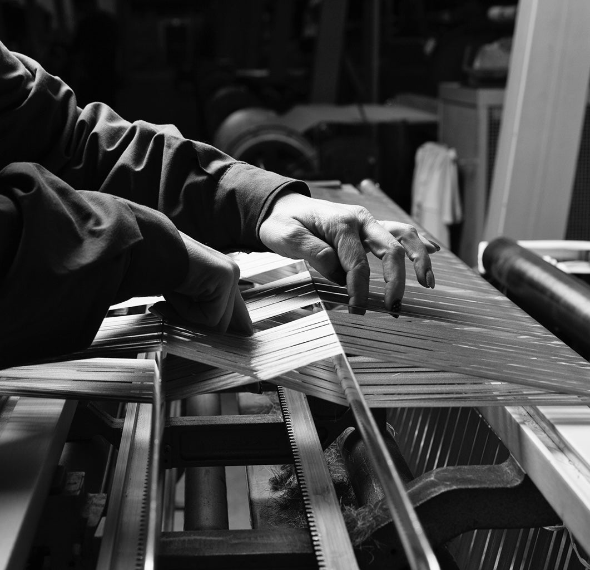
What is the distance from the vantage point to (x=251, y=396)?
1.50 meters

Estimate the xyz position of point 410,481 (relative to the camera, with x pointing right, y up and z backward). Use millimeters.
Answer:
(137, -233, -846)

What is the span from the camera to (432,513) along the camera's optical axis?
71 cm

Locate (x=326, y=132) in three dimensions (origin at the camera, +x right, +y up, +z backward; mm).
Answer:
(164, 802, -3754)

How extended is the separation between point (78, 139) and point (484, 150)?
3.09 m

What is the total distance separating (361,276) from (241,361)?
24 cm

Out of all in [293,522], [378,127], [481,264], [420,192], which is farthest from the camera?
[378,127]

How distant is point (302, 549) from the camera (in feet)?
2.18

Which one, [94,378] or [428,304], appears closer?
[94,378]

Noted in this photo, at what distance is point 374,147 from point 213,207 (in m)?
2.51

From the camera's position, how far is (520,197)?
2.86 metres

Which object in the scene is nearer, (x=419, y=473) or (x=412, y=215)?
(x=419, y=473)

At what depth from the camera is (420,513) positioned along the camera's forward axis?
0.71m

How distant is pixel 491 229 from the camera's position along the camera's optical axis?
2.99m

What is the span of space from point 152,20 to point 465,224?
14874 millimetres

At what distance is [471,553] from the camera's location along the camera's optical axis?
1.30 meters

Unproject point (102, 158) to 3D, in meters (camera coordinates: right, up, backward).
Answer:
(-0.31, 0.20, -1.13)

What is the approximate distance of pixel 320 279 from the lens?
1052 millimetres

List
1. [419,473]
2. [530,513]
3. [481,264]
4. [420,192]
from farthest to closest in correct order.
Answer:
[420,192] > [481,264] > [419,473] > [530,513]

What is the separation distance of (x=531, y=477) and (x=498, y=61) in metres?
3.54

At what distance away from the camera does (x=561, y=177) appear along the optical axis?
9.31 ft

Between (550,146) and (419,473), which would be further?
(550,146)

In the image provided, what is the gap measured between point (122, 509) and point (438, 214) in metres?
3.63
